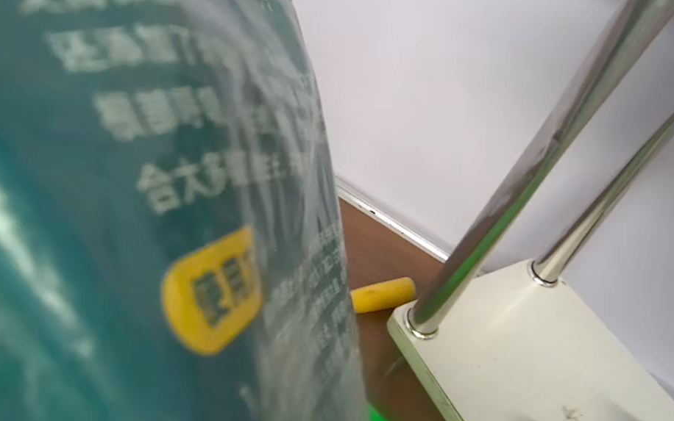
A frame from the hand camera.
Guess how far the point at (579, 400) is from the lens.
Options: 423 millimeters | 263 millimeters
423 millimeters
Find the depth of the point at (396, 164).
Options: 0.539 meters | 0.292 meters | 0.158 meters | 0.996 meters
0.539 meters
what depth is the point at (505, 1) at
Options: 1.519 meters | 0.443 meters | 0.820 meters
0.443 meters
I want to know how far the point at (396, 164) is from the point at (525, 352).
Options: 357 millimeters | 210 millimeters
210 millimeters
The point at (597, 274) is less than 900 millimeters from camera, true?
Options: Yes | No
Yes
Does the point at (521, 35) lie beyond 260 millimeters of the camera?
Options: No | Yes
Yes
